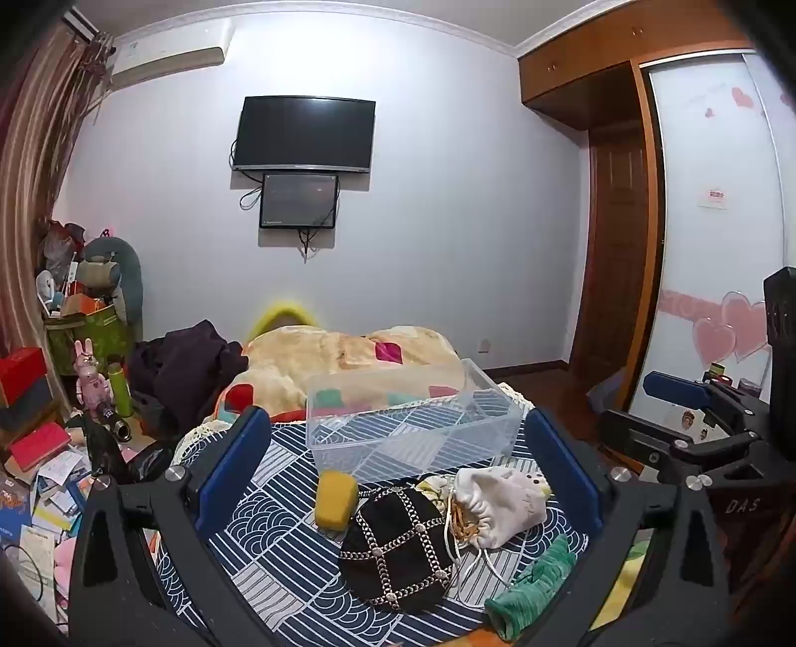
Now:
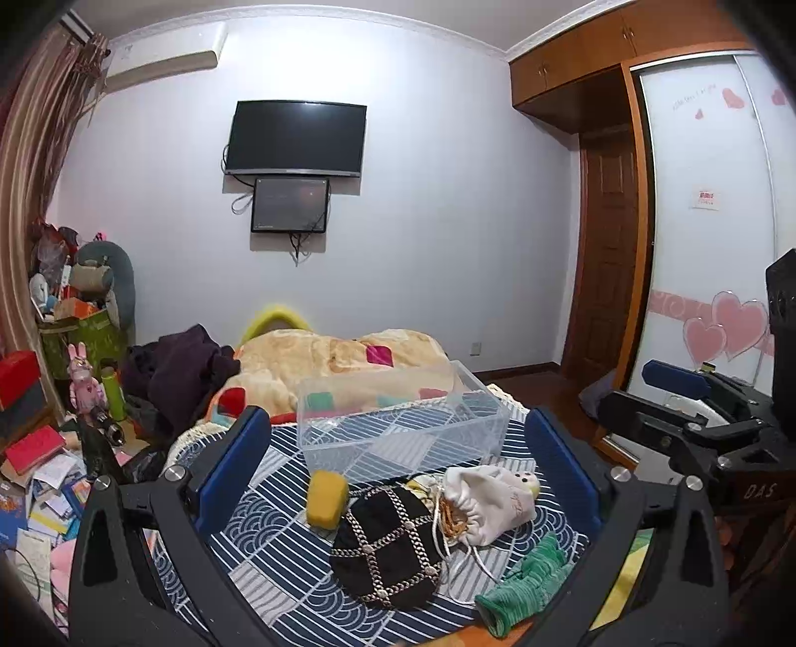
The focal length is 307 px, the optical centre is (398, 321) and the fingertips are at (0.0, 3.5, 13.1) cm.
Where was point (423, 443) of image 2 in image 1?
[434, 442]
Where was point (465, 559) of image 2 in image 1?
[475, 561]
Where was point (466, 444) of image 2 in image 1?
[477, 444]
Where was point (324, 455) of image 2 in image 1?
[333, 454]
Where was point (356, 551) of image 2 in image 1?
[365, 553]
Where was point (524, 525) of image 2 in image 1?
[534, 528]
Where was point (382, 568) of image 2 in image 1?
[391, 571]
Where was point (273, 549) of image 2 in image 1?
[280, 550]
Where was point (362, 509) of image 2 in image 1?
[372, 511]
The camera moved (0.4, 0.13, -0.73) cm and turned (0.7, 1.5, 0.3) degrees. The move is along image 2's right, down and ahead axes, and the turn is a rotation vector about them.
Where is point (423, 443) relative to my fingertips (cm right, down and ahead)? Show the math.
Match in image 1: (434, 442)
Lens distortion: small
Without the rotation = (434, 442) rotated by (-0.7, -1.5, -0.3) degrees = (427, 446)
Disparity in x = 427 - 423 = 4 px, too small to triangulate
Depth ≈ 32.7 cm
Right of the camera ≈ 2.8 cm
Down from the camera ≈ 13.8 cm
From the fingertips = (right, down, depth) - fingertips = (2.8, 13.8, 32.7) - (0.0, 3.5, 13.1) = (2.8, 10.3, 19.6) cm
Between the fingers? no
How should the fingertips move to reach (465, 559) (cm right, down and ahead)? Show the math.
Match in image 1: (475, 561)
Lens distortion: too large to triangulate
Depth ≈ 22.0 cm
Right of the camera ≈ 6.3 cm
Down from the camera ≈ 22.5 cm
From the fingertips = (right, down, depth) - fingertips = (6.3, 22.5, 22.0) - (0.0, 3.5, 13.1) = (6.3, 19.0, 8.9) cm
Between the fingers? no
